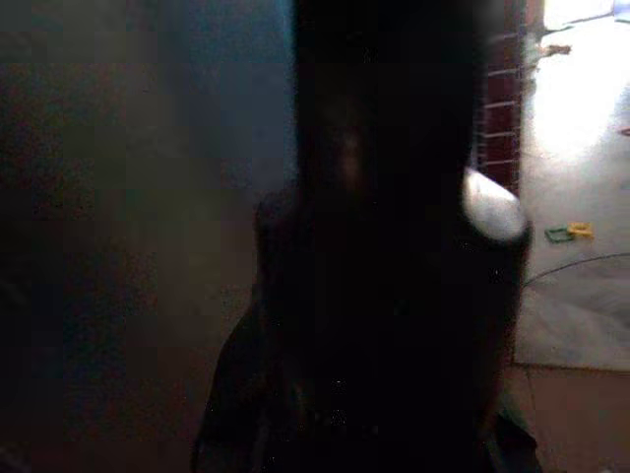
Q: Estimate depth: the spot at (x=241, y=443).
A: 6.2 centimeters
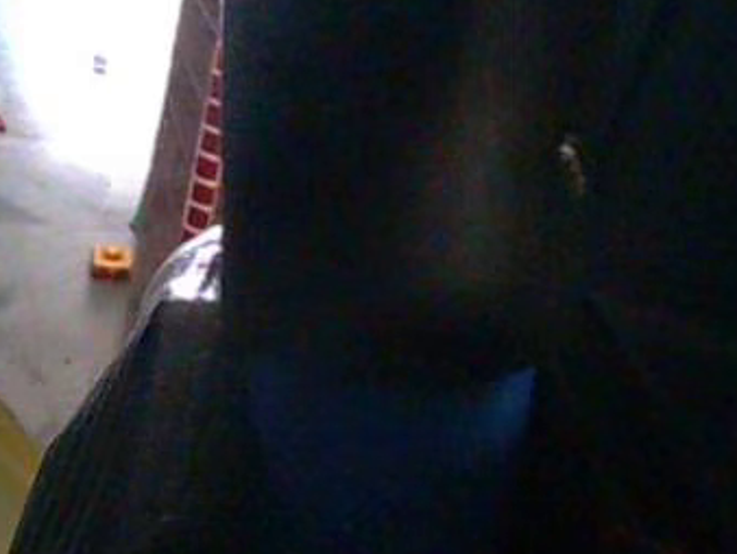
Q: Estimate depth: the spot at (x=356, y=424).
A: 6.6 centimeters
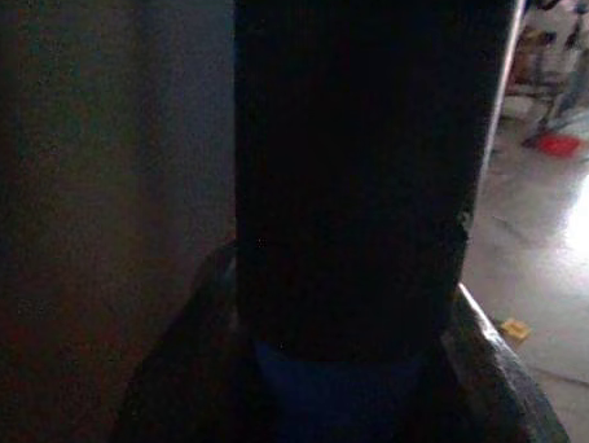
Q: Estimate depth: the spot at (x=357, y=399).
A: 6.1 centimeters
